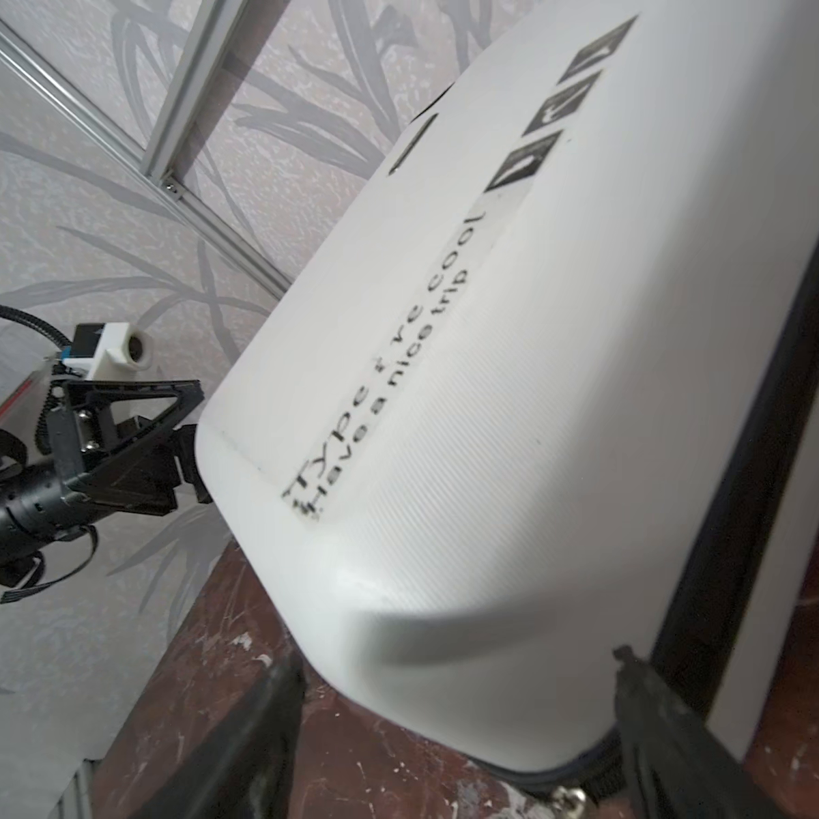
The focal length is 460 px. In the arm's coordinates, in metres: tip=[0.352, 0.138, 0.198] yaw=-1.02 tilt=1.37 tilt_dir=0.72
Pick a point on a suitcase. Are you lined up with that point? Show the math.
Suitcase: at (525, 422)
Spot straight below the gripper: below the image
Gap right in the image ≈ 0.030 m
Gap up in the image ≈ 0.045 m
Image right, in the arm's axes = (cos(yaw), sin(yaw)) = (cos(-1.02), sin(-1.02)) = (0.523, -0.852)
Image up, in the arm's axes = (-sin(yaw), cos(yaw)) = (0.852, 0.523)
Move = gap right × image right + gap up × image up = 0.030 × (0.523, -0.852) + 0.045 × (0.852, 0.523) = (0.054, -0.002) m
New position = tip + move = (0.352, 0.138) + (0.054, -0.002) = (0.406, 0.136) m
Distance to move = √(0.054² + (-0.002)²) = 0.054 m
Lined up (within 0.02 m)? 0.054 ≥ 0.02, so no
